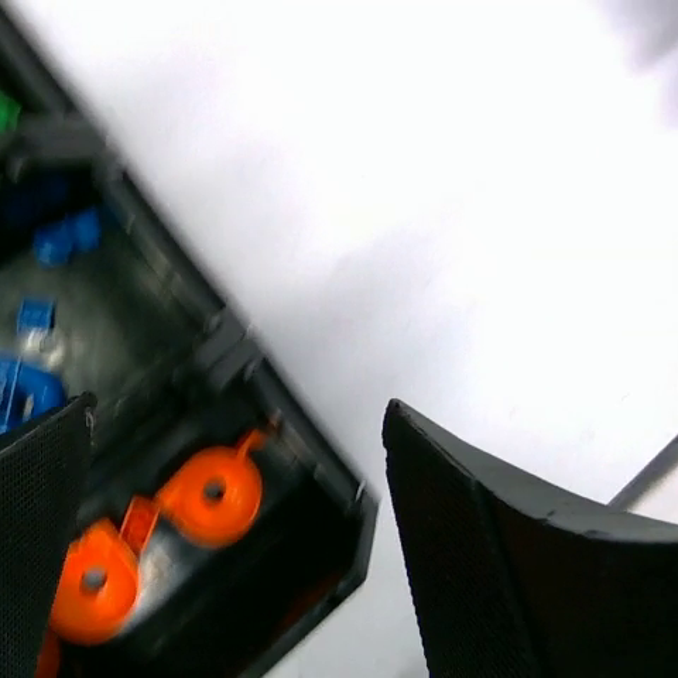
The side-to-side move that centers the gripper on the orange curved lego seen at (98, 582) is 7.6 centimeters left.
